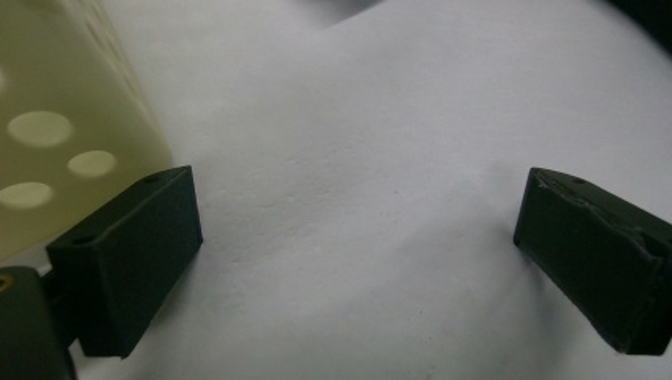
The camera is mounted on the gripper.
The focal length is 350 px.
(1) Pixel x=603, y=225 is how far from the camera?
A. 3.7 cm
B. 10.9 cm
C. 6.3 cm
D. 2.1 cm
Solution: C. 6.3 cm
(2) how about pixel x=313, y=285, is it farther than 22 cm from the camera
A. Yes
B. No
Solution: B. No
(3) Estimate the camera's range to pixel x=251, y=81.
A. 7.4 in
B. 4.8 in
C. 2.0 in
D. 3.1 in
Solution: B. 4.8 in
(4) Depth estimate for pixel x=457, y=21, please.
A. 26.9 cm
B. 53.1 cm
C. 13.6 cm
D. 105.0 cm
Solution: C. 13.6 cm
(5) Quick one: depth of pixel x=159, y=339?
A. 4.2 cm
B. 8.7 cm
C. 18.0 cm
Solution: B. 8.7 cm
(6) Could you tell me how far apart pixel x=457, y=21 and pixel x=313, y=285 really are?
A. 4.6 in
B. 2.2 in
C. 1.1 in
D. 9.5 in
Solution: A. 4.6 in
